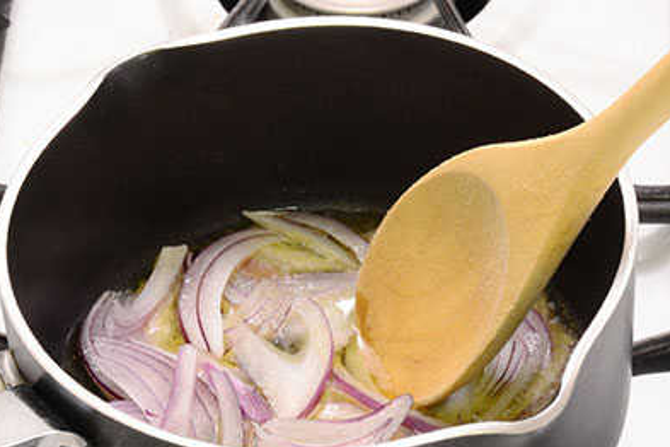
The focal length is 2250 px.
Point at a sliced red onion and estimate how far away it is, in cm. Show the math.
Position in the image: (333, 430)
Opposite edges: (258, 441), (406, 415)
Size in pixels = √((406 - 258)² + (441 - 415)²) = 150 px
Actual size ≈ 4.7 cm
Depth = focal length · actual size / size in pixels = 2250 · 4.7 / 150 = 70.5 cm
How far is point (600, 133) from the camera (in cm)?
67.1
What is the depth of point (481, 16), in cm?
91.9
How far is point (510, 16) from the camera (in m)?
0.920
